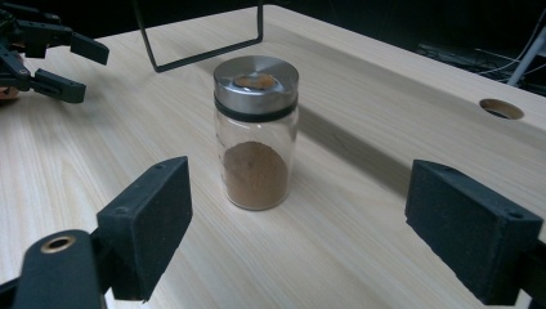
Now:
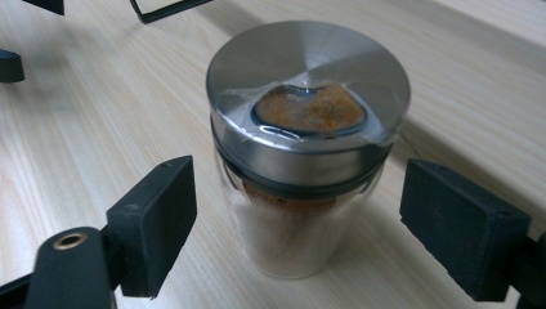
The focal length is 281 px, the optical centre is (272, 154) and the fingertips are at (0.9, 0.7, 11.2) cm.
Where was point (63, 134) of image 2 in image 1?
[103, 138]
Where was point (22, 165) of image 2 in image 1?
[76, 155]
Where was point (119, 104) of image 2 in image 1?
[141, 121]
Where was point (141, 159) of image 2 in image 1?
[159, 151]
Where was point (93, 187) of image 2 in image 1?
[127, 168]
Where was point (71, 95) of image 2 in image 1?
[107, 115]
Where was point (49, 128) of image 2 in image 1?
[93, 134]
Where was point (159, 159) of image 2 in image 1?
[171, 152]
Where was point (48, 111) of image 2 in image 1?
[91, 124]
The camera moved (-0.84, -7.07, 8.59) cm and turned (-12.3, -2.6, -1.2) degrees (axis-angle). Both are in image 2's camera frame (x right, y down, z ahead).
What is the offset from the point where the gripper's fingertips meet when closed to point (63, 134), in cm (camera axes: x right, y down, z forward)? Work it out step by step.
Match in image 1: (103, 138)
Lens distortion: small
With the camera's turn undone = (103, 138) rotated by (12.3, 2.6, 1.2) degrees = (115, 73)
Parallax in y = 73 − 134 = -61 px
Pixels from centre = 73 − 154 = -81 px
Depth = (focal length × move down − pixels from centre × move ahead) / parallax = (281 × (-7.07) − (-81) × 8.59) / (-61) = (-1986.67 − (-695.79)) / (-61) = -1290.88 / (-61) = 21.2 cm
Right of the camera ≈ -16.0 cm
Down from the camera ≈ -1.5 cm
From the fingertips = (right, down, depth) − fingertips = (-16.0, -1.5, 21.2) − (0.9, 0.7, 11.2) = (-16.9, -2.2, 10.0) cm
Between the fingers? no
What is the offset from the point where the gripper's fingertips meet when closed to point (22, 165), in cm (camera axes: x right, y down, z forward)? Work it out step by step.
Match in image 1: (76, 155)
Lens distortion: small
With the camera's turn undone = (76, 155) rotated by (12.3, 2.6, 1.2) degrees = (91, 91)
Parallax in y = 91 − 165 = -74 px
Pixels from centre = 91 − 154 = -63 px
Depth = (focal length × move down − pixels from centre × move ahead) / parallax = (281 × (-7.07) − (-63) × 8.59) / (-74) = (-1986.67 − (-541.17)) / (-74) = -1445.5 / (-74) = 19.5 cm
Right of the camera ≈ -17.5 cm
Down from the camera ≈ 0.8 cm
From the fingertips = (right, down, depth) − fingertips = (-17.5, 0.8, 19.5) − (0.9, 0.7, 11.2) = (-18.4, 0.1, 8.3) cm
Between the fingers? no
